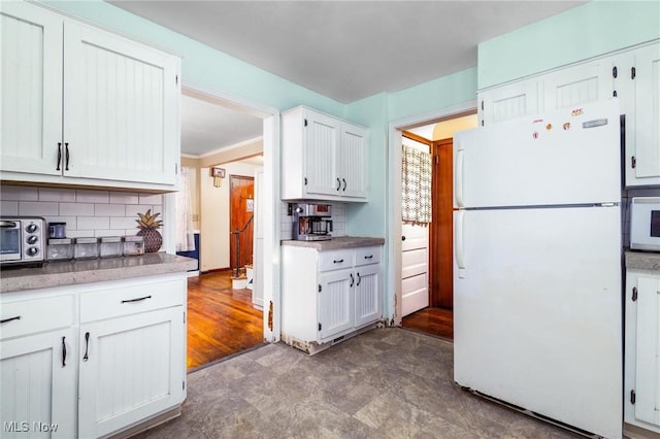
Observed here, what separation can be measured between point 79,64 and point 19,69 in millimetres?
242

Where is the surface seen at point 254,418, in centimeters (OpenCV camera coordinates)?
(-45, 118, 178)

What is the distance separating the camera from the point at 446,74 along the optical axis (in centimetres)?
292

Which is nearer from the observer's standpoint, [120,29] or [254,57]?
[120,29]

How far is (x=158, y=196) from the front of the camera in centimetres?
221

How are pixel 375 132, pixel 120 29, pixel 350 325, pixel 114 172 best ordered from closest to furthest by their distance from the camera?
pixel 114 172
pixel 120 29
pixel 350 325
pixel 375 132

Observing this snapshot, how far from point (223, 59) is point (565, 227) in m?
2.74

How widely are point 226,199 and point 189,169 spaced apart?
0.99 m

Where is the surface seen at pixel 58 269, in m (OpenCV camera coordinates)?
(-1.27, 0.23, 1.41)

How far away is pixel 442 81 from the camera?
117 inches

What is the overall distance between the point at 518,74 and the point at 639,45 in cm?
63

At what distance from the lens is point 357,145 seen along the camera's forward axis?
11.0 ft

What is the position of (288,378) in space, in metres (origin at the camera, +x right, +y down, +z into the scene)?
(-0.31, 1.18, 2.23)

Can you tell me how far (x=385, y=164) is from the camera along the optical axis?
11.0 ft

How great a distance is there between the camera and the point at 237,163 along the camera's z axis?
6875mm

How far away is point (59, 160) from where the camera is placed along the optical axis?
152 cm

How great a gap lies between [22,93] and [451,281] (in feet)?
14.2

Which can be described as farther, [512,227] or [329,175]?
[329,175]

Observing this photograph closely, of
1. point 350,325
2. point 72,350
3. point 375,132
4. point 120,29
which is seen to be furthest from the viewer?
point 375,132

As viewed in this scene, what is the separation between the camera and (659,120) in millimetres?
1710

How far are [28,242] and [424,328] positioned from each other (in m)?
3.32

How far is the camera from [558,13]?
2.06 metres

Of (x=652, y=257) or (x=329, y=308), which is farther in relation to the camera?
(x=329, y=308)
